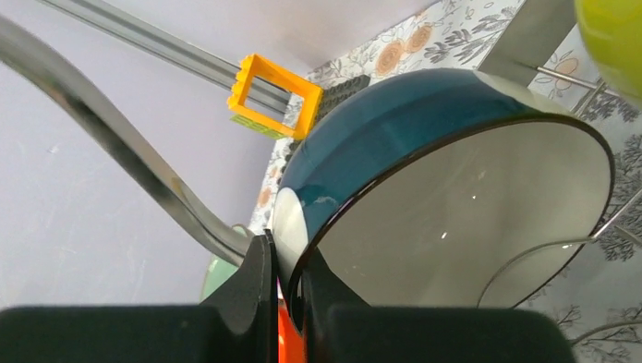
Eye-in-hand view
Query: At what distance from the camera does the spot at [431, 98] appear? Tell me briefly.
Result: Close to 4.4 inches.
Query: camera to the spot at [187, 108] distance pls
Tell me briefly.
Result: Approximately 23.1 inches.
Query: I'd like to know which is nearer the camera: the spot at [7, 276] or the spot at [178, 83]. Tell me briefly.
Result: It looks like the spot at [7, 276] is nearer.
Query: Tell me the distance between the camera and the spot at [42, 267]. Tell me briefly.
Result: 19.1 inches.
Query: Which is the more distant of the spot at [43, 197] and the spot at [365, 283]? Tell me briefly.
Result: It would be the spot at [43, 197].
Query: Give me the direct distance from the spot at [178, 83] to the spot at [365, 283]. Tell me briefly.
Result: The distance is about 20.1 inches.
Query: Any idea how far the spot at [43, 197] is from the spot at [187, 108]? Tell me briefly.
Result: About 9.0 inches.
